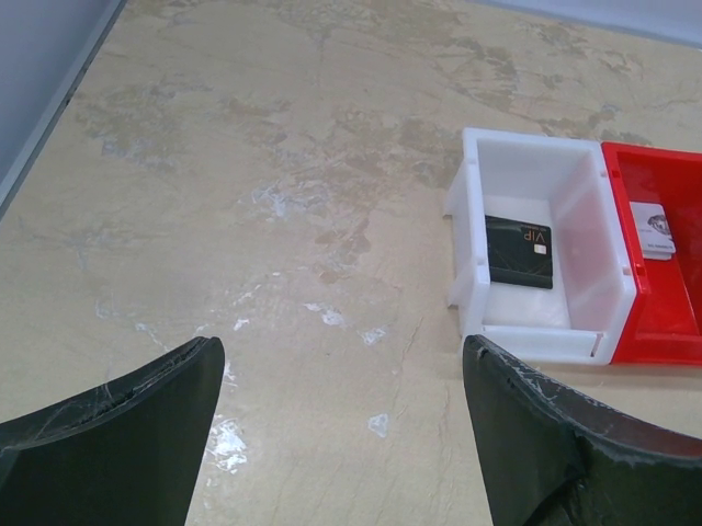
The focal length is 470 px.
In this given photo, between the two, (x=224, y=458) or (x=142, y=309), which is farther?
(x=142, y=309)

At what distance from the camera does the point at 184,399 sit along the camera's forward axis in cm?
11.7

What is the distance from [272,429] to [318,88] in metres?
0.342

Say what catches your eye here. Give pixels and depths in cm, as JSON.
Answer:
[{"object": "black card", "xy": [519, 250], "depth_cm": 42.2}]

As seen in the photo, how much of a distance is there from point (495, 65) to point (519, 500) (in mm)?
539

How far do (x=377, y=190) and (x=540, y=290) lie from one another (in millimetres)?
174

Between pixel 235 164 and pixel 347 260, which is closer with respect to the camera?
pixel 347 260

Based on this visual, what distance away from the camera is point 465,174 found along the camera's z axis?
0.368 m

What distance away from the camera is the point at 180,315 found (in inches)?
14.86

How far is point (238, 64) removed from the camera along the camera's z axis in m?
0.503

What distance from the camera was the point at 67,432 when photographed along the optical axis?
0.074 metres

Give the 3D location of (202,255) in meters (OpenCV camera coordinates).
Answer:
(-0.125, -0.006, 0.401)

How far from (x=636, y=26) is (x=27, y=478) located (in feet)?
2.486

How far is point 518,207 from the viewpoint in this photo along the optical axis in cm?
44.5

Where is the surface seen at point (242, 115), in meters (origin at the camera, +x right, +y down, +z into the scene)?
(-0.107, -0.147, 0.472)

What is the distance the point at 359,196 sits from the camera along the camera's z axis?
0.441m

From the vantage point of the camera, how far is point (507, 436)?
0.338 ft

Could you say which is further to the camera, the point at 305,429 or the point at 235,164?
the point at 235,164
